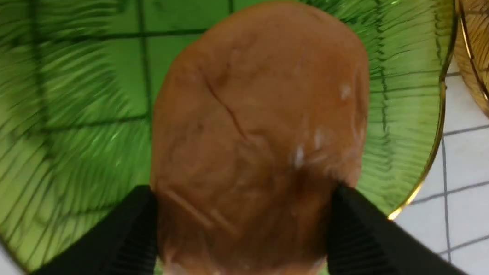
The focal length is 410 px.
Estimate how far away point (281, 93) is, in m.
0.101
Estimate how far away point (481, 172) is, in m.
0.298
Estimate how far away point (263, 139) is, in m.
0.099
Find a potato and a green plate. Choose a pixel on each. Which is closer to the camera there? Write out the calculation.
Potato: at (261, 104), depth: about 10.0 cm
Green plate: at (53, 81), depth: about 18.7 cm
Compare the depths: 10.0 < 18.7
Answer: potato
